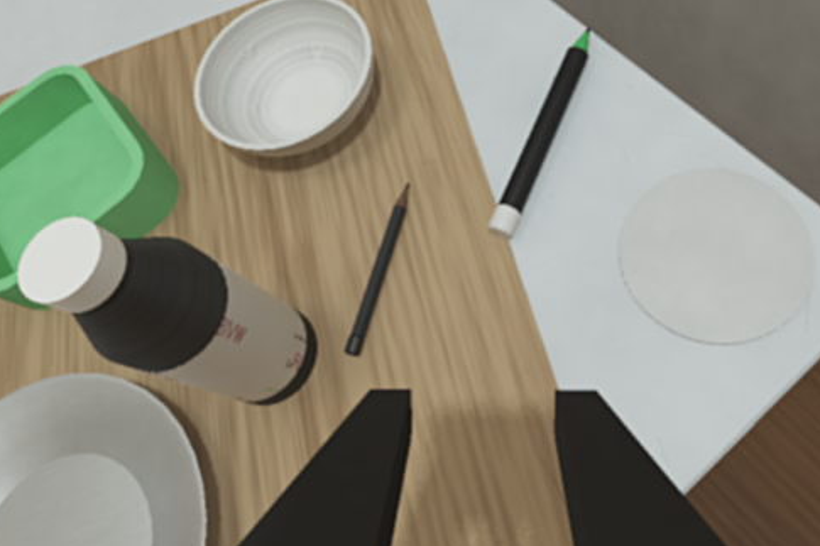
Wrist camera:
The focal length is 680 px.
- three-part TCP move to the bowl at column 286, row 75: left: 5.0 in, up: 2.1 in and forward: 12.9 in
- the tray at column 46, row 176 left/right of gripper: left
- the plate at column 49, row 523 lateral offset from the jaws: left: 8.6 in
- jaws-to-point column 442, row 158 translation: left: 1.0 in, up: 0.2 in and forward: 10.8 in
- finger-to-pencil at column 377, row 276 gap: 9.5 in
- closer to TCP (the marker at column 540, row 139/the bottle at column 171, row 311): the bottle
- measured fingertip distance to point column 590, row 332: 8.6 in
